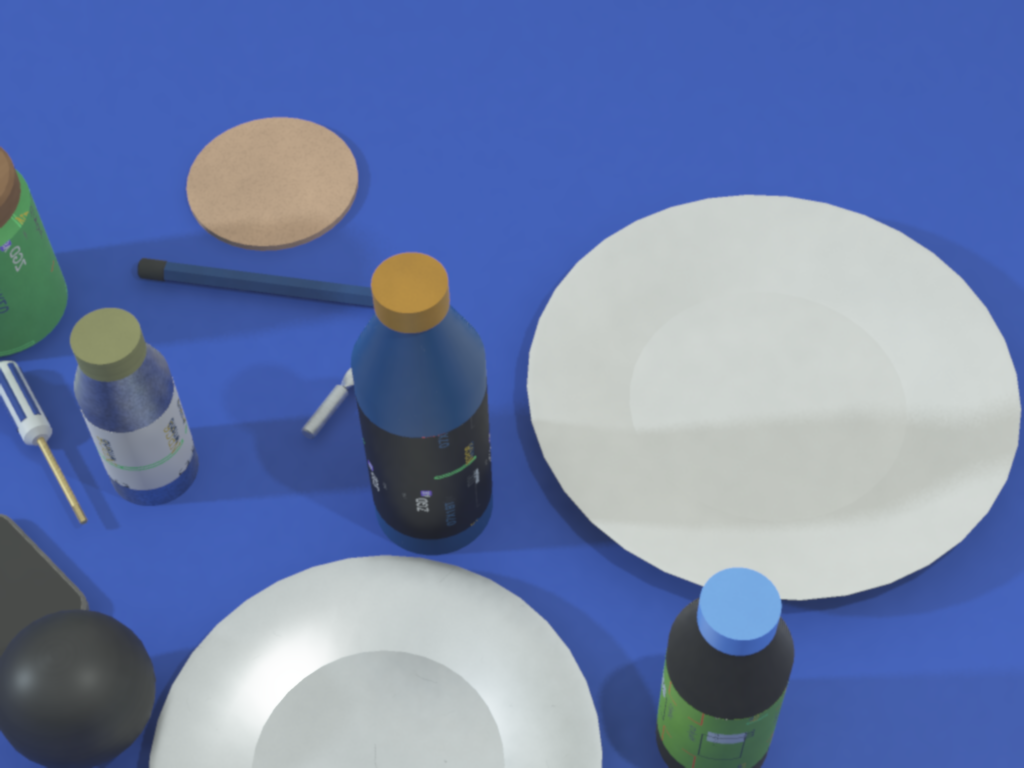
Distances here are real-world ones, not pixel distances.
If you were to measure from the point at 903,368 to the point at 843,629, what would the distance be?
14.6 cm

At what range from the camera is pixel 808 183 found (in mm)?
888

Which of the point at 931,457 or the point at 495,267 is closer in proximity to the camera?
the point at 931,457

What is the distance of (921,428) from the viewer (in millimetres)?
790

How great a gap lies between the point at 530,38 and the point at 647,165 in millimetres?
118

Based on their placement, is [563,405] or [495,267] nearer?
[563,405]

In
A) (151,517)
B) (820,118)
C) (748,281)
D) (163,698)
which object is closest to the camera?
(163,698)

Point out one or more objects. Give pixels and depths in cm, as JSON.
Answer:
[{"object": "ball", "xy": [75, 689], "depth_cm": 65.9}, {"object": "pencil", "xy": [254, 282], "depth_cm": 84.3}]

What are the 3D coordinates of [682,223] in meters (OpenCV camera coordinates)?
(0.088, -0.083, 0.849)

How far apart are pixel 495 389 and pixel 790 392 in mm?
145

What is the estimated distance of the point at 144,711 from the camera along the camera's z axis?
68.3cm

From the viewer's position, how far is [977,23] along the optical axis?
955 millimetres

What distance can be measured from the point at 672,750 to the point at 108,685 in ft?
0.76

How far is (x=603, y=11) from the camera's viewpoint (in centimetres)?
96.6

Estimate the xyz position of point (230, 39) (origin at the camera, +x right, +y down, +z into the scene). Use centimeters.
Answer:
(-16.4, -20.1, 95.8)

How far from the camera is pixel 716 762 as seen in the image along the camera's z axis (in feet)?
2.20

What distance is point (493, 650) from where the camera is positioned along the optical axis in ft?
2.37

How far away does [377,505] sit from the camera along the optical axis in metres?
0.75
